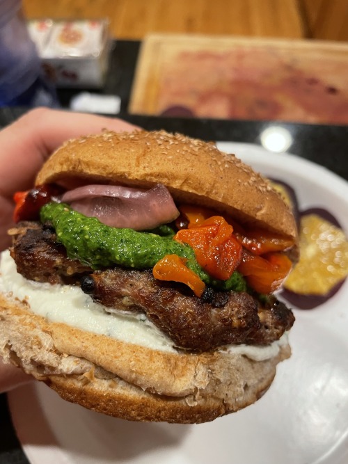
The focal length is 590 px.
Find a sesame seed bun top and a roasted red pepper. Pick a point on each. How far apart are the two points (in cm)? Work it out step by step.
Sesame seed bun top: pixel (175, 172), depth ≈ 21.0 cm
Roasted red pepper: pixel (213, 246), depth ≈ 21.3 cm
Gap across the image ≈ 2.9 cm
Depth gap = 21.3 - 21.0 = 0.3 cm
Distance = sqrt(gap across the image^2 + depth gap^2) = sqrt(2.9^2 + 0.3^2) = 2.9 cm
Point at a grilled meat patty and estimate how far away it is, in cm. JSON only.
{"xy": [155, 297], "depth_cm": 21.0}
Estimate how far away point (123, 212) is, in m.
0.22
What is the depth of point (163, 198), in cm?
21.2
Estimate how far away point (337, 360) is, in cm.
28.1
